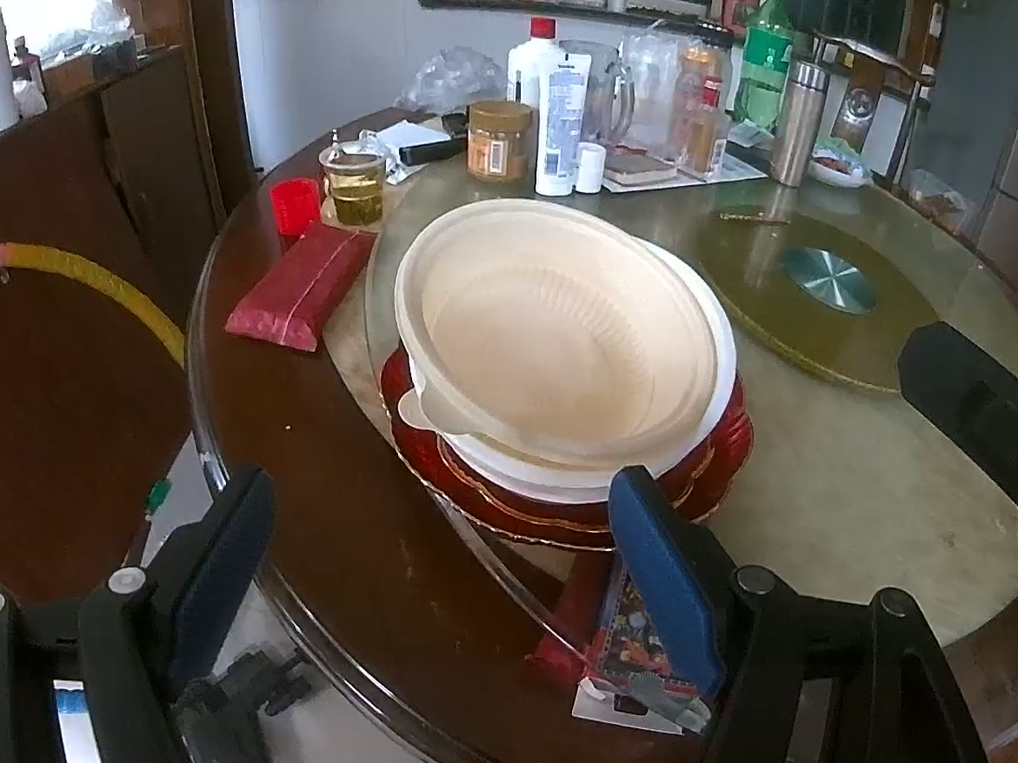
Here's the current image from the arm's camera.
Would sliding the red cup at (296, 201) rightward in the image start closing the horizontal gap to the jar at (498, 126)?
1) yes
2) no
1

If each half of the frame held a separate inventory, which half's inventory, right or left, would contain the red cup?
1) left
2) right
1

